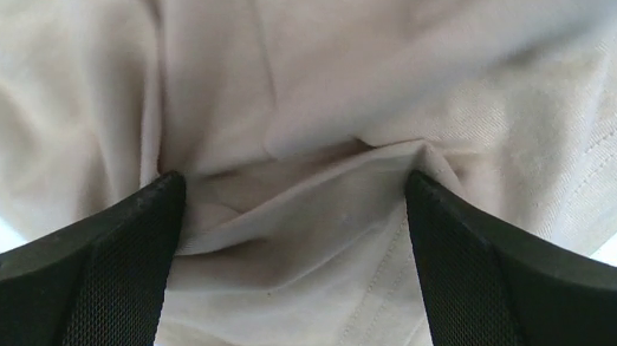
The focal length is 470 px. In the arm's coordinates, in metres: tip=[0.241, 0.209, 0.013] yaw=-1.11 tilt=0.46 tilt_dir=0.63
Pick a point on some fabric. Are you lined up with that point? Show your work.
Fabric: at (292, 21)
Spot straight below the gripper: (292, 181)
Gap right in the picture ~ -0.001 m
Gap up in the picture ~ 0.051 m
Picture right, in the arm's axes = (cos(yaw), sin(yaw)) = (cos(-1.11), sin(-1.11)) = (0.445, -0.896)
Picture up, in the arm's axes = (-sin(yaw), cos(yaw)) = (0.896, 0.445)
Move = gap right * picture right + gap up * picture up = -0.001 * (0.445, -0.896) + 0.051 * (0.896, 0.445) = (0.045, 0.024) m
Goal = tip + move = (0.241, 0.209) + (0.045, 0.024) = (0.286, 0.233) m
Length of the move = sqrt(0.045**2 + 0.024**2) = 0.051 m
Lined up (within 0.02 m)? 0.051 >= 0.02, so no
